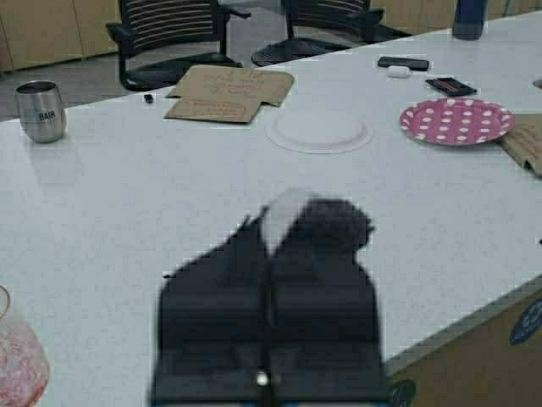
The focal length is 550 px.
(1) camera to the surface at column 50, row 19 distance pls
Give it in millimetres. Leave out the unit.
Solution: 3696
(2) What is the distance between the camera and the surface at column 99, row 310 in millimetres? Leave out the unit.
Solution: 663
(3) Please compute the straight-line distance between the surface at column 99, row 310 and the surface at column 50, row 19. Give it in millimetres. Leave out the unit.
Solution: 3592
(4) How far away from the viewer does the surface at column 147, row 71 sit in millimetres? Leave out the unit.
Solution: 2228
